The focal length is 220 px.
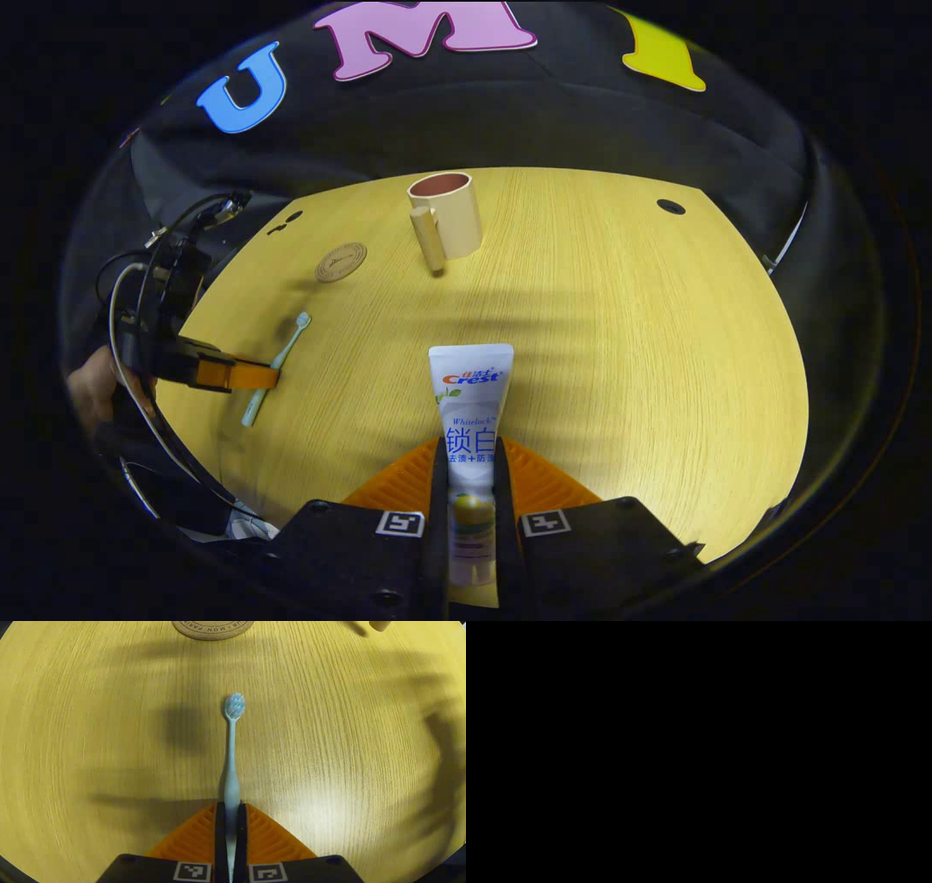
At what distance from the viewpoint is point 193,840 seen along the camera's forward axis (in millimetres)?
101

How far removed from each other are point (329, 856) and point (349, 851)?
0.121 meters

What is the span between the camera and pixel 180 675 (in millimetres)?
174

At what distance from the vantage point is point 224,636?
18.0 centimetres

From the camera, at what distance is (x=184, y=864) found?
74 mm

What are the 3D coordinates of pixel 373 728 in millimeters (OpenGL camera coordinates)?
(135, 19, -172)

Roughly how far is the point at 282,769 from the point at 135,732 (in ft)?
0.411

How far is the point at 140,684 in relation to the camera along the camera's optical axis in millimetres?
172

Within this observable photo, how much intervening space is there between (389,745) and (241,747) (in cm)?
14.9

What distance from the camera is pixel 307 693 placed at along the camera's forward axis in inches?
6.88

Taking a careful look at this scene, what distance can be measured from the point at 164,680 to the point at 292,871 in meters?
0.184

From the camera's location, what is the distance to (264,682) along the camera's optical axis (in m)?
0.175

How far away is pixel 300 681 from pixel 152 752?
14.7 cm

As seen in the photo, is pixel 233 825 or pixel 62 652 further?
pixel 62 652

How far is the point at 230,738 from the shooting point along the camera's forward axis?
160 mm

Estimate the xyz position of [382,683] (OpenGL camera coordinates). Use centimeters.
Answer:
(16.4, 7.7, -17.9)

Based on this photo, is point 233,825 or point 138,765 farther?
point 138,765

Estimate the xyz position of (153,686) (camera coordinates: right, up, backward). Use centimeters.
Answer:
(-7.2, 6.4, -17.2)

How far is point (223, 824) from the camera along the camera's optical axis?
0.386 ft

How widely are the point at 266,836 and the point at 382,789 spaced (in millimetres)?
137
